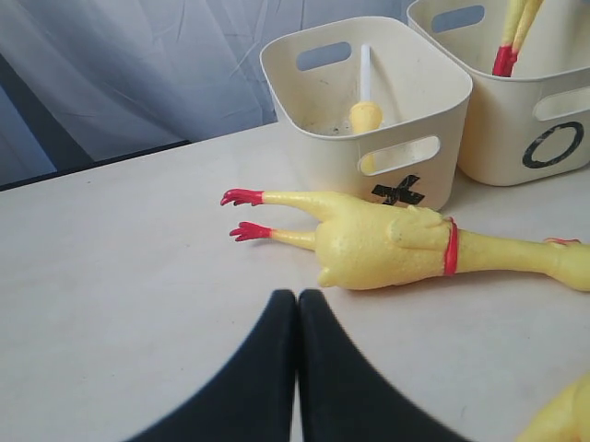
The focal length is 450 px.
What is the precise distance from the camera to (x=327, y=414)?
65mm

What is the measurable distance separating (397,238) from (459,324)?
98 millimetres

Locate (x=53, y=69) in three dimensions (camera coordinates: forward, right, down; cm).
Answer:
(83.0, -43.4, -23.7)

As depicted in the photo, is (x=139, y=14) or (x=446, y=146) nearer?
(x=446, y=146)

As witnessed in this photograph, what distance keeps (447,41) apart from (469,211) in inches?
10.39

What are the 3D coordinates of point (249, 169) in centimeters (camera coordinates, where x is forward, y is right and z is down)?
(61.4, -6.0, -4.1)

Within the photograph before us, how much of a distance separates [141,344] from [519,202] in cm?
42.1

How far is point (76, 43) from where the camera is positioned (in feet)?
2.55

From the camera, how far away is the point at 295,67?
1.950 ft

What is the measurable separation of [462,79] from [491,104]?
0.04 meters

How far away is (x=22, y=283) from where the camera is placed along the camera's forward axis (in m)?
0.52

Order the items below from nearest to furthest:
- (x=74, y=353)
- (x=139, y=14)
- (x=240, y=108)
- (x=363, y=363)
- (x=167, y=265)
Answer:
(x=363, y=363)
(x=74, y=353)
(x=167, y=265)
(x=139, y=14)
(x=240, y=108)

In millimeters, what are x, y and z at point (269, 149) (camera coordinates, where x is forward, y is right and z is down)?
(643, -35, -72)

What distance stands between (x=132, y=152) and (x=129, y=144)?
20 mm

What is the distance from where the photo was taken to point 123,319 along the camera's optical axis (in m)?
0.46

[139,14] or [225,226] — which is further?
[139,14]

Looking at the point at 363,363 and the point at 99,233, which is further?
the point at 99,233

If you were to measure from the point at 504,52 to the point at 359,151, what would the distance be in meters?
0.20

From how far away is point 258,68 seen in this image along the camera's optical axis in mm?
793

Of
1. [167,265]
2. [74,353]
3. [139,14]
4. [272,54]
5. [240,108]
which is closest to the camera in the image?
[74,353]

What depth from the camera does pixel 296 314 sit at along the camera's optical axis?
0.10 metres

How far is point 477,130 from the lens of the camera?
475mm

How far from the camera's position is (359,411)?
6.6cm
